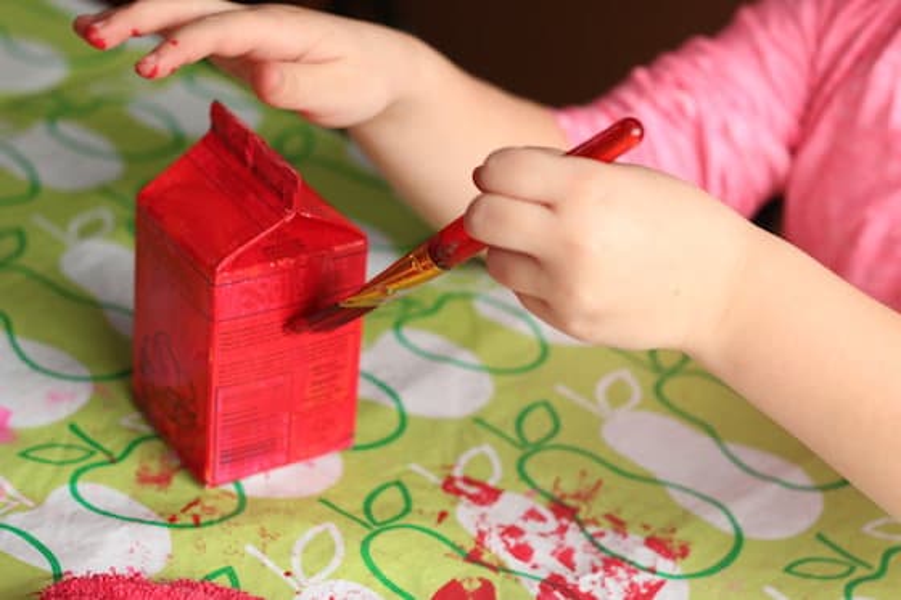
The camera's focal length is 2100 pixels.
Can you estimate how long the red painted milk carton is?
A: 7 inches B: 4 inches C: 12 inches D: 19 inches
B

6 inches wide hole, the red painted milk carton pass or not
A: No B: Yes
B

would the paintbrush be more than 0.87 inches across
A: Yes B: No
B

